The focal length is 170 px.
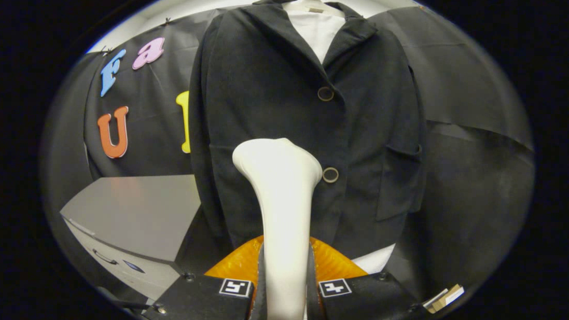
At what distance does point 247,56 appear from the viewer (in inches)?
8.22

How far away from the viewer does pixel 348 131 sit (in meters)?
0.221

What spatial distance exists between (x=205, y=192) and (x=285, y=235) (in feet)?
0.666

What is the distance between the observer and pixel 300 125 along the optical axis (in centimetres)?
22.5

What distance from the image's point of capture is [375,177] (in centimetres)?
22.7

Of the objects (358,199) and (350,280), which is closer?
(350,280)

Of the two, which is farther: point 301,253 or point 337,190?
point 337,190

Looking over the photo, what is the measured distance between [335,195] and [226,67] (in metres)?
0.283

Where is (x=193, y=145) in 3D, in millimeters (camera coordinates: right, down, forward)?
(-151, -30, 248)

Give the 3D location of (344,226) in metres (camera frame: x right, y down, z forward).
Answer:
(0.099, 0.126, 0.243)

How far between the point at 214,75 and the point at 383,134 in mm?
281

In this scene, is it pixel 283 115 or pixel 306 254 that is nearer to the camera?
pixel 306 254

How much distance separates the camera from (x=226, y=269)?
0.075m

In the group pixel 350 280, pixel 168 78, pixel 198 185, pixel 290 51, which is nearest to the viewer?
pixel 350 280

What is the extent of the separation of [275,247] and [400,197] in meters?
0.248

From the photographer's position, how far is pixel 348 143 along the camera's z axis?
0.735 ft

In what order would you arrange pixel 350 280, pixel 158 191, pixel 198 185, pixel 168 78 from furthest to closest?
pixel 168 78
pixel 158 191
pixel 198 185
pixel 350 280

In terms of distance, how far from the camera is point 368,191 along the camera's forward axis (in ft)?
0.757

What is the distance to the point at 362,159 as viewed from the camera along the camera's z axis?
0.225 m

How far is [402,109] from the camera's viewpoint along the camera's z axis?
21.5 cm

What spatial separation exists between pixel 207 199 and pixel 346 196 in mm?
229

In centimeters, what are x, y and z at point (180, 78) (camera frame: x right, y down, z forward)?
(-46.5, -43.2, 54.7)

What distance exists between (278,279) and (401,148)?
0.867 ft
